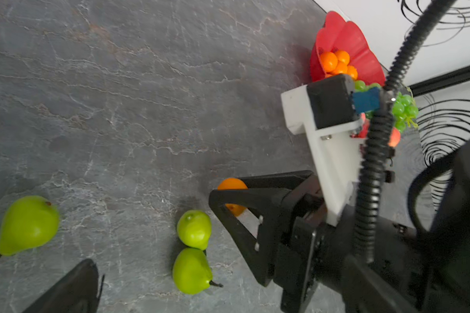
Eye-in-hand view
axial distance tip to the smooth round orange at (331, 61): 15 in
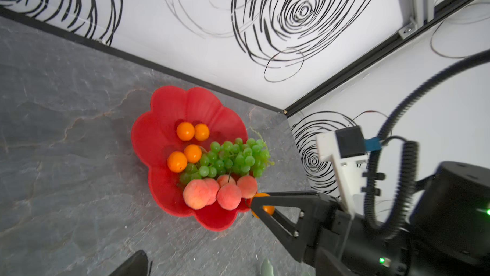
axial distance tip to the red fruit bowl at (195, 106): 12 in
